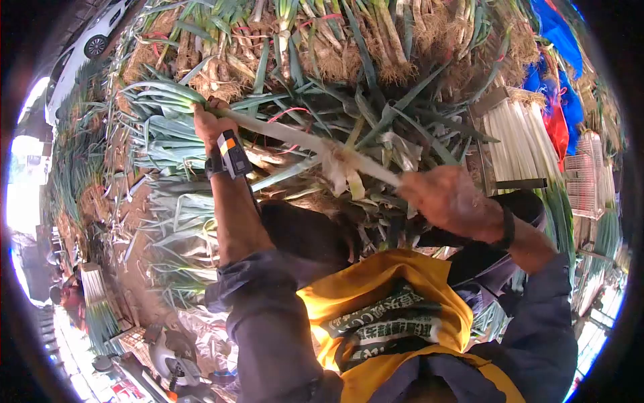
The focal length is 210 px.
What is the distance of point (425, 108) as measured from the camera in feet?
2.39

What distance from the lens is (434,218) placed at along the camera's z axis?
0.24 meters

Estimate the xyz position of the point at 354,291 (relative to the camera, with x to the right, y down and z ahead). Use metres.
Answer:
(0.060, 0.174, 0.367)

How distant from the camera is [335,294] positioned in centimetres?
36.4

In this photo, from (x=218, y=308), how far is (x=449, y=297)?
1.332 ft

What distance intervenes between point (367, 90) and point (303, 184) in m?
0.40

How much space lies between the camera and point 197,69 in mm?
492

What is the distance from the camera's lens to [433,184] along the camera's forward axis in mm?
225

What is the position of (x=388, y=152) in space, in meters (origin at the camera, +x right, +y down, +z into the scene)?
(0.187, -0.136, 0.566)

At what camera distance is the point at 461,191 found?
21.3 centimetres

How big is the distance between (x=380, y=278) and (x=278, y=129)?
332mm

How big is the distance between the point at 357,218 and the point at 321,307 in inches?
16.43

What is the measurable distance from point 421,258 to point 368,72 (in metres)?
0.61

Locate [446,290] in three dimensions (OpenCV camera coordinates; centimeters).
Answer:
(24.4, 18.0, 33.0)

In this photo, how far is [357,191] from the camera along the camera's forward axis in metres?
0.41

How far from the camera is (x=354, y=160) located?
0.28 m

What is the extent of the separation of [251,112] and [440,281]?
773mm

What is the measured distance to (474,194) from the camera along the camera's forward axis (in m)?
0.22
